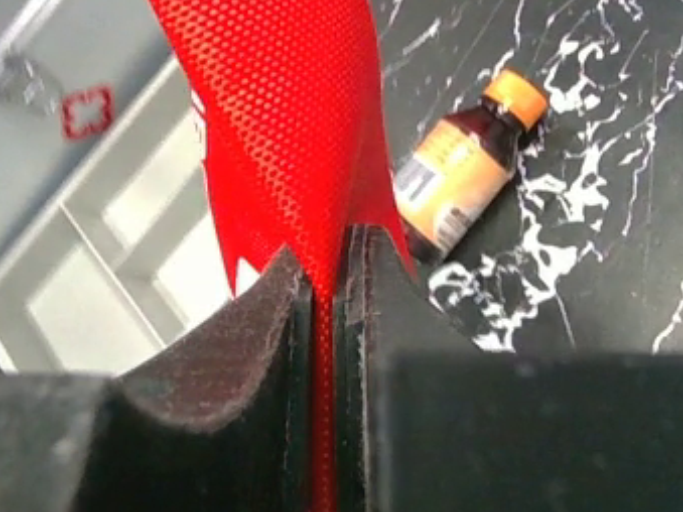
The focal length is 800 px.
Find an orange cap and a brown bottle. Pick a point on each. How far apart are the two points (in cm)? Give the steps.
Orange cap: at (508, 91), depth ≈ 37.8 cm
Brown bottle: at (460, 168), depth ≈ 36.7 cm
Gap in the image plane ≈ 4.3 cm
Depth gap = 37.8 − 36.7 = 1.1 cm
Straight-line distance = √(gap in the image plane² + depth gap²) = √(4.3² + 1.1²) = 4.4 cm
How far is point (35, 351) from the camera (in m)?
0.48
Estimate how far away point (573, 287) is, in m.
0.37
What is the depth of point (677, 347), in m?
0.34
